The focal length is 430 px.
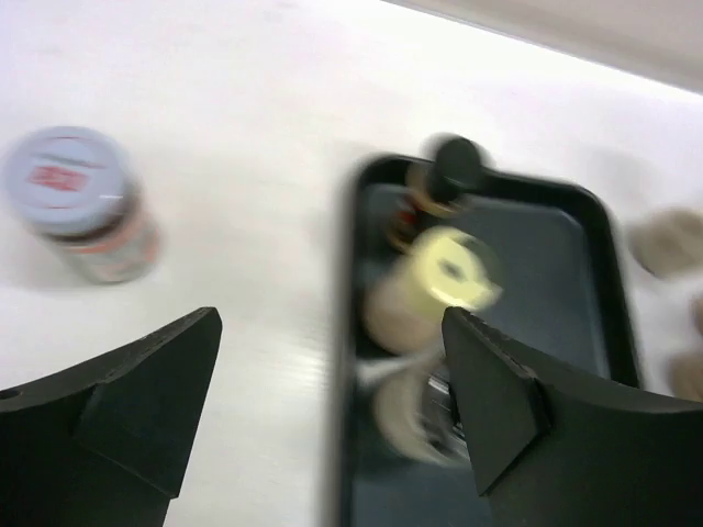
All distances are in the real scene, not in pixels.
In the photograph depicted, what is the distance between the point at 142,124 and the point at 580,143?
42.2 cm

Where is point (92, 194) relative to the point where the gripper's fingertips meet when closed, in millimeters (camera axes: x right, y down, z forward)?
(-129, -57, 77)

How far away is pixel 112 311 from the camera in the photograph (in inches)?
11.57

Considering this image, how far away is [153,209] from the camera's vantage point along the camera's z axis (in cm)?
32.5

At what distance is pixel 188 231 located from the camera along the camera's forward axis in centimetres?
32.5

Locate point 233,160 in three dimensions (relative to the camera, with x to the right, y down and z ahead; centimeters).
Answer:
(-9.1, -9.0, 35.4)

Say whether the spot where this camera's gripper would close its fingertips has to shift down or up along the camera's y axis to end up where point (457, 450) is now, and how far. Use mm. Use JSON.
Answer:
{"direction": "down", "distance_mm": 69}

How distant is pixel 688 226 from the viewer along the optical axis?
1.144 ft

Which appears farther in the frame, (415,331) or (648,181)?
(648,181)

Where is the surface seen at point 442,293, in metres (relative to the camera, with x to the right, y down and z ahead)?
(0.053, 0.013, 0.228)

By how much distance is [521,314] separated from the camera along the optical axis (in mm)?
355

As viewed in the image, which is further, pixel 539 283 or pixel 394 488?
pixel 539 283

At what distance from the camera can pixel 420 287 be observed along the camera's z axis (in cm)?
22.7

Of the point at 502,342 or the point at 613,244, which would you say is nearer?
the point at 502,342

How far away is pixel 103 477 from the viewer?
0.08 meters

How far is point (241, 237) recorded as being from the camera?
0.33 meters

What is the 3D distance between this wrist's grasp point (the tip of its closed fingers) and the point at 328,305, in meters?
0.18

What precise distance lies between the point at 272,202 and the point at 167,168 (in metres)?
0.09

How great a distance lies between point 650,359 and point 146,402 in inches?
16.17

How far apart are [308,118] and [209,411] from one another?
0.26m

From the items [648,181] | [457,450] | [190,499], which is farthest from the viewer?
[648,181]

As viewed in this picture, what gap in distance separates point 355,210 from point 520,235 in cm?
15.2

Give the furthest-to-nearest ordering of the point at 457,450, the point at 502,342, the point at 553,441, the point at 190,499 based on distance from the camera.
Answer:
the point at 190,499, the point at 457,450, the point at 502,342, the point at 553,441

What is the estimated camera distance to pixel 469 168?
264 mm

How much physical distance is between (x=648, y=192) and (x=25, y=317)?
55.8cm

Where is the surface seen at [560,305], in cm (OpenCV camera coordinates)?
(18.6, 3.1, 36.5)

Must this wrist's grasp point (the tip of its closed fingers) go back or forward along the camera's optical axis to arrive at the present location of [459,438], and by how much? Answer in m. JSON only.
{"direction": "forward", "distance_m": 0.049}
